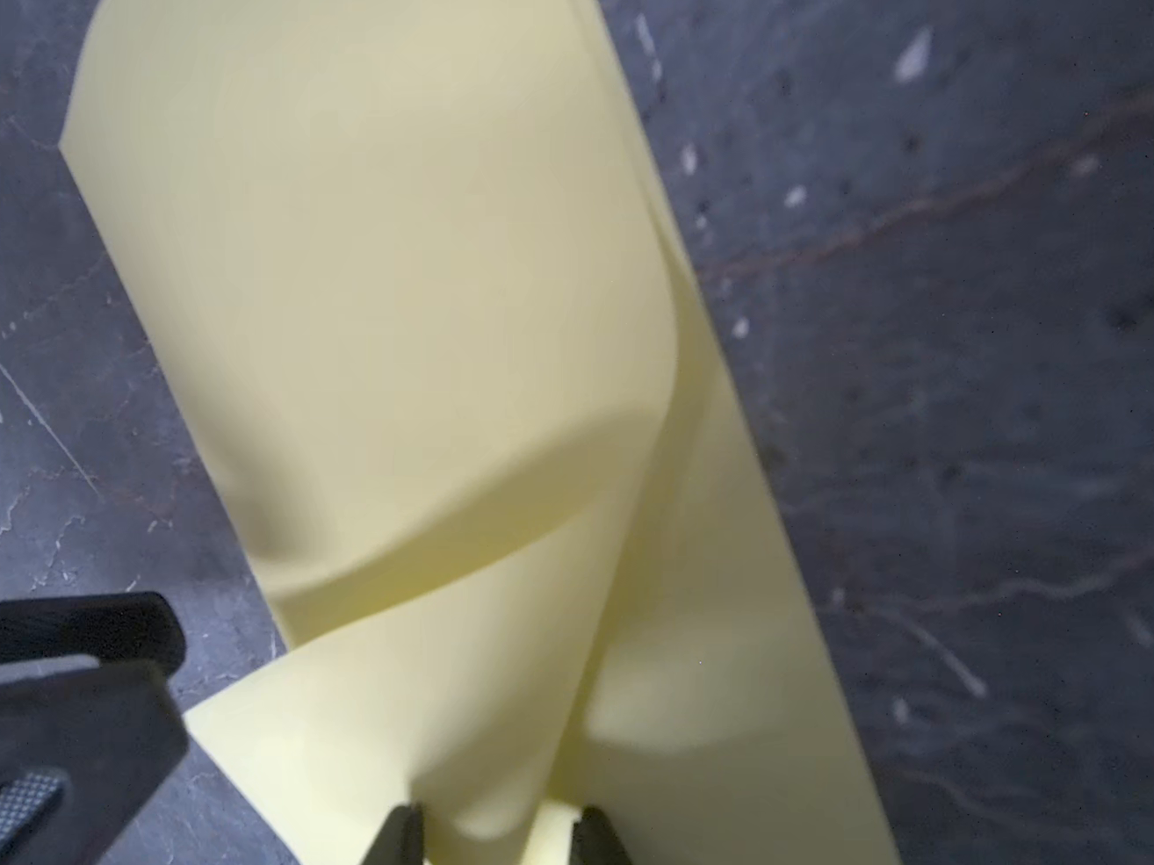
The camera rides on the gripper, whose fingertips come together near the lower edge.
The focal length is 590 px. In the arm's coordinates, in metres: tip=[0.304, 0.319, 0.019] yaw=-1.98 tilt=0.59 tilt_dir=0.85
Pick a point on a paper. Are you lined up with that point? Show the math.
Paper: pixel (356, 150)
Going straight down, the gripper lands at: (500, 827)
Gap right in the image ≈ -0.025 m
Gap up in the image ≈ 0.095 m
Image right, in the arm's axes = (cos(yaw), sin(yaw)) = (cos(-1.98), sin(-1.98)) = (-0.398, -0.917)
Image up, in the arm's axes = (-sin(yaw), cos(yaw)) = (0.917, -0.398)
Move = gap right × image right + gap up × image up = -0.025 × (-0.398, -0.917) + 0.095 × (0.917, -0.398) = (0.097, -0.015) m
Target = tip + move = (0.304, 0.319) + (0.097, -0.015) = (0.401, 0.304) m
Distance to move = √(0.097² + (-0.015)²) = 0.098 m
Lined up (within 0.02 m)? 0.098 ≥ 0.02, so no
